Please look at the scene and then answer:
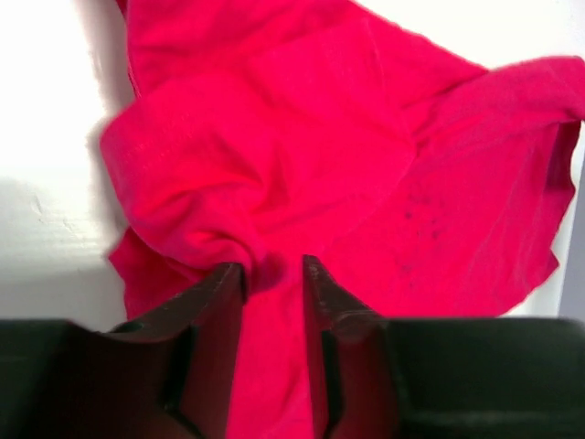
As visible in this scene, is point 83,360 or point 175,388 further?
point 175,388

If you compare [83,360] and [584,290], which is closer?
[83,360]

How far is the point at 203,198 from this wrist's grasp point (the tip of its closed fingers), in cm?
4.0

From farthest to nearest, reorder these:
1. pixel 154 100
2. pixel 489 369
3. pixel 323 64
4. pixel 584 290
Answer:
pixel 584 290 → pixel 323 64 → pixel 154 100 → pixel 489 369

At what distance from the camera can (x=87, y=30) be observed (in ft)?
0.473

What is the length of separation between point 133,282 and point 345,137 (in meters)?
0.140

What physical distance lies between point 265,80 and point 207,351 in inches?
5.25

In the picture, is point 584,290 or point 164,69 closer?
point 164,69

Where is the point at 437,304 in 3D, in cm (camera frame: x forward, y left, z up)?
(35.0, -14.9, -7.9)

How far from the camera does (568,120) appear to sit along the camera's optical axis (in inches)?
17.77

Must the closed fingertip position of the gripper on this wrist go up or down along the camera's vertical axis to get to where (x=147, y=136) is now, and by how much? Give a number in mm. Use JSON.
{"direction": "up", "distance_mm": 52}

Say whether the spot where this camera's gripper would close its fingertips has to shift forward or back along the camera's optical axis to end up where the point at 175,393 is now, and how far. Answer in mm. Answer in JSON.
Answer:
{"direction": "back", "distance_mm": 74}

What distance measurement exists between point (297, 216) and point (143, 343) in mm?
137

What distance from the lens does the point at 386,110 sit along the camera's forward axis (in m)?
0.230

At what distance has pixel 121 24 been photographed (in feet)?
0.496

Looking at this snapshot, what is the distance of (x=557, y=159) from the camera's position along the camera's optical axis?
496 mm

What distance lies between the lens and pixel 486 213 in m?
0.386

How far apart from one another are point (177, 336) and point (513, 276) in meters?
0.503

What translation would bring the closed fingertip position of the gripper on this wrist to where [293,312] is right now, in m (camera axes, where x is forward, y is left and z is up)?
(0.082, -0.011, -0.041)

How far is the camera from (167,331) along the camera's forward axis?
0.247 ft

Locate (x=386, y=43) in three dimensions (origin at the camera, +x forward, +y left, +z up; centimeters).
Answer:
(23.8, -6.7, 12.0)

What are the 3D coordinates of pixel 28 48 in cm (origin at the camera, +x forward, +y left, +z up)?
(13.3, 9.7, 6.5)

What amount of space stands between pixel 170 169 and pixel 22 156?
5.5 cm

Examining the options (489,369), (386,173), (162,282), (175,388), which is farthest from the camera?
(386,173)

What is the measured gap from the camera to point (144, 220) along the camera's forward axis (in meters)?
0.146

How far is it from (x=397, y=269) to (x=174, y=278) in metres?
0.194

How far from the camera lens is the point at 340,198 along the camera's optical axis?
206 mm
